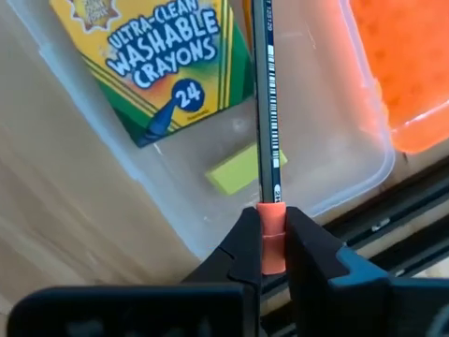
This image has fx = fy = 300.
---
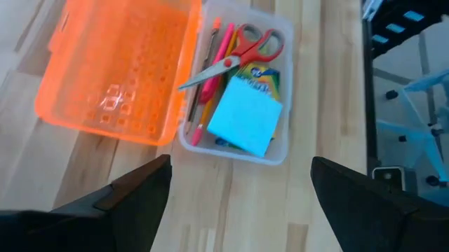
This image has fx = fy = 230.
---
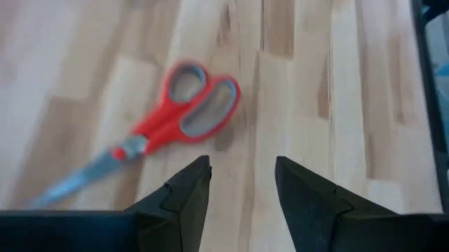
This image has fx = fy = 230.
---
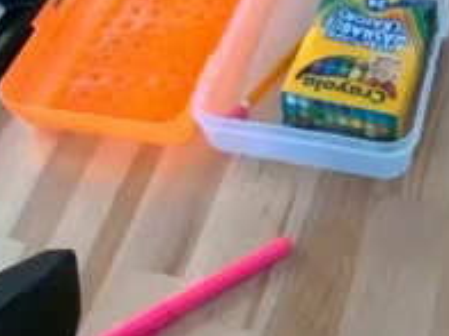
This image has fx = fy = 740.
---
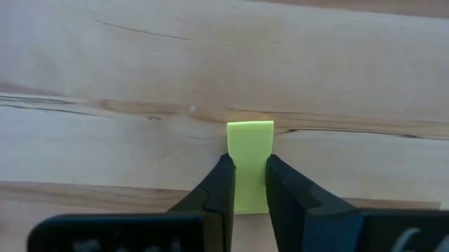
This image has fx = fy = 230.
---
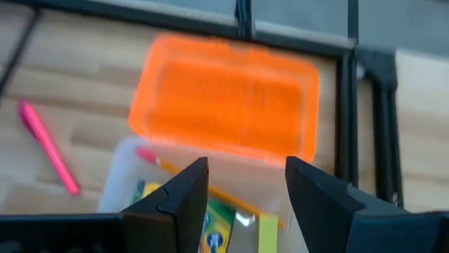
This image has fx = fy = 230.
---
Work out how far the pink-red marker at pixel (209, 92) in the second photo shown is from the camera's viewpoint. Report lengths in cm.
29.8
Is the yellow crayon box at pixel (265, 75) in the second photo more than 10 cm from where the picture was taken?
yes
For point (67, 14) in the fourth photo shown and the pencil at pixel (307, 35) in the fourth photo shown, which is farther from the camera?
point (67, 14) in the fourth photo shown
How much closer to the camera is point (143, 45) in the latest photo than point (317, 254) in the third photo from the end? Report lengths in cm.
7.4
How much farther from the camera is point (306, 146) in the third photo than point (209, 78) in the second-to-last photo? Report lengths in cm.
13.3
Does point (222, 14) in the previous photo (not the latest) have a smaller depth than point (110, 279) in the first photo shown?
yes
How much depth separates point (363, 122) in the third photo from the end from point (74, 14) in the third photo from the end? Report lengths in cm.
13.2
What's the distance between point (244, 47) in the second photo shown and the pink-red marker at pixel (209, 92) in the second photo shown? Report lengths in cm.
8.2
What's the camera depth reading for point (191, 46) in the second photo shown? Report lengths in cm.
32.6
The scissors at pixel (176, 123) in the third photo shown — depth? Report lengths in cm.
19.4
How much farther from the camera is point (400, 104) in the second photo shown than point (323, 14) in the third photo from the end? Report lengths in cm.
121.7
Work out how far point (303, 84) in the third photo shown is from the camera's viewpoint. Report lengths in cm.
24.9
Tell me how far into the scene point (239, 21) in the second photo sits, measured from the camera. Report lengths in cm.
36.3
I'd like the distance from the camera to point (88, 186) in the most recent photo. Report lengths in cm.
26.7
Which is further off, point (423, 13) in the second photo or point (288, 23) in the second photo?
point (423, 13) in the second photo
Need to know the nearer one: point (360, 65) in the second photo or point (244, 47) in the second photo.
point (244, 47) in the second photo
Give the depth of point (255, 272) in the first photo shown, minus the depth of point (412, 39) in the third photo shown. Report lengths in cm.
-24.7
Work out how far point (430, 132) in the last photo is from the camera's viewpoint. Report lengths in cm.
33.5
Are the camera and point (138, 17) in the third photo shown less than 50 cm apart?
yes
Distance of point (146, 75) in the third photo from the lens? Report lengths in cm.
21.3
